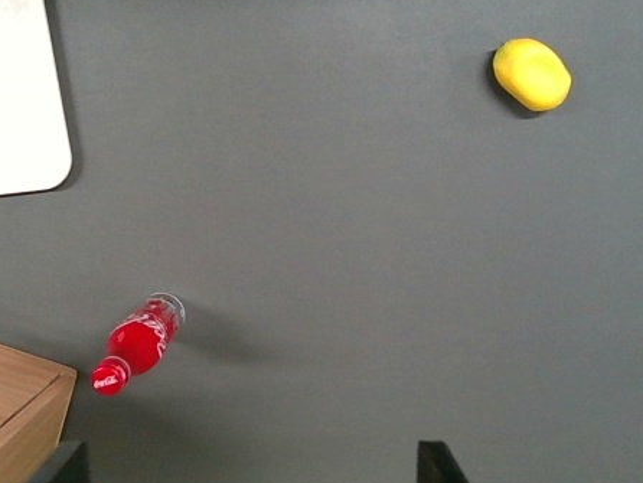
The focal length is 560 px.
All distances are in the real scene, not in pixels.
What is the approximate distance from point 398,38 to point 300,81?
0.111 m

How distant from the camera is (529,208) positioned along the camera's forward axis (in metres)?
0.632

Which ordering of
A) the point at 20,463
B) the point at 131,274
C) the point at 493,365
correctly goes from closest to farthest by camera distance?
the point at 20,463 → the point at 131,274 → the point at 493,365

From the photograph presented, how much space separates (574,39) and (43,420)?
2.252ft

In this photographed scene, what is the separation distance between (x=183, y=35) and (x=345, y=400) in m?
0.446

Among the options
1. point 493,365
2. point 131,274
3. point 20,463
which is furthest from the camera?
point 493,365

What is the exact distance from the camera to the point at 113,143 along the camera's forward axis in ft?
1.942

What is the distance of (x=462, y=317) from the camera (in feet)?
2.126

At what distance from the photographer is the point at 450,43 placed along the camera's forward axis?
1.961 feet

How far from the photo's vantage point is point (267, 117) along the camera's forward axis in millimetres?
598

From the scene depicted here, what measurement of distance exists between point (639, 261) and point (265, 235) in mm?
422

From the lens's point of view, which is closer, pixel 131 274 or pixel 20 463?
pixel 20 463

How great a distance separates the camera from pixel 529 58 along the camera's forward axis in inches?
22.38

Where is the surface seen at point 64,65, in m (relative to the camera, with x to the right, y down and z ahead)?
(-0.273, -0.187, 0.575)

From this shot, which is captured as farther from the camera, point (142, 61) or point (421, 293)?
point (421, 293)

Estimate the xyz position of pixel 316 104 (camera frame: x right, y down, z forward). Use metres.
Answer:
(-0.006, -0.146, 0.599)

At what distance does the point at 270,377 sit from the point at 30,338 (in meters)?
0.284

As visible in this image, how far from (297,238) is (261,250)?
4.2 cm

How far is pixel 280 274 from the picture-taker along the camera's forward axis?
24.68 inches

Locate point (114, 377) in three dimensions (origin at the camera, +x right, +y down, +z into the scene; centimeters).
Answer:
(-17.4, 11.4, 45.1)

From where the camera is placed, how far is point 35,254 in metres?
0.606

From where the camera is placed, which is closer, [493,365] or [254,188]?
[254,188]

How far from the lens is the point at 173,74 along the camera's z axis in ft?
1.917
